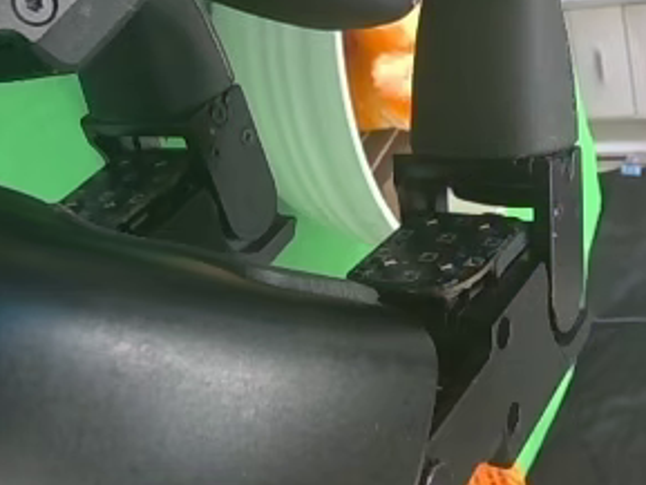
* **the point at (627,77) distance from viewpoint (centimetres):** 239.1
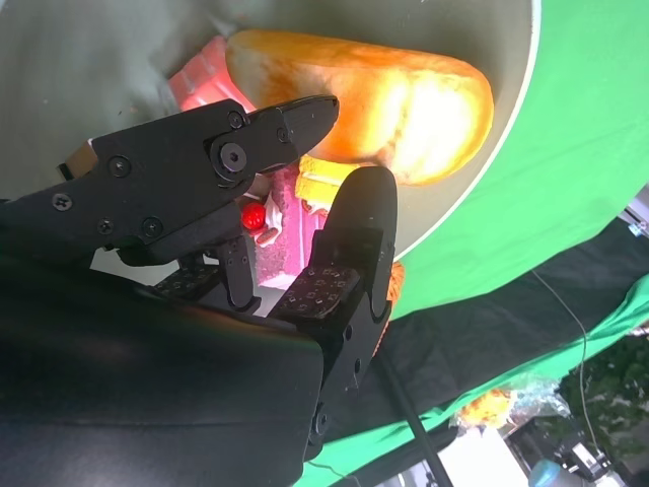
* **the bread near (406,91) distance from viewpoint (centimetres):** 14.8
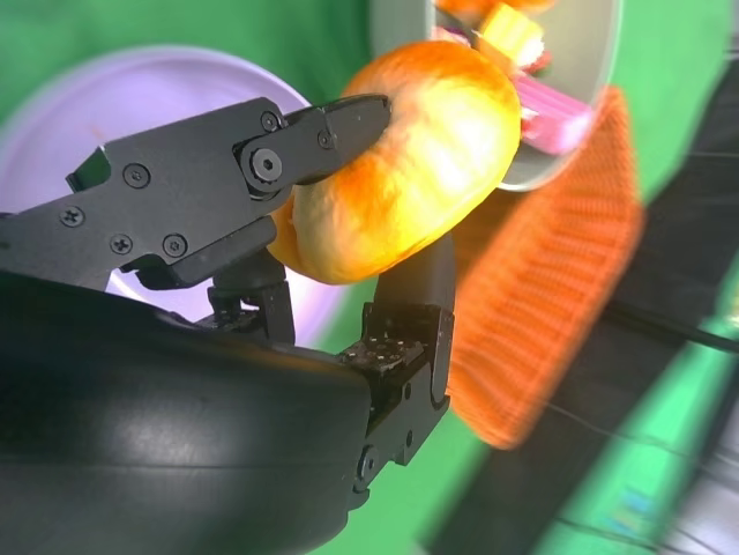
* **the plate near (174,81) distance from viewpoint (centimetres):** 22.9
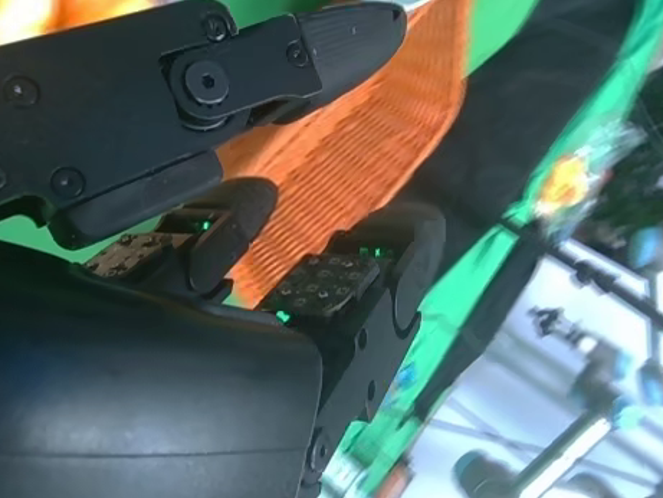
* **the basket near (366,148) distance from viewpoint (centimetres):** 50.7
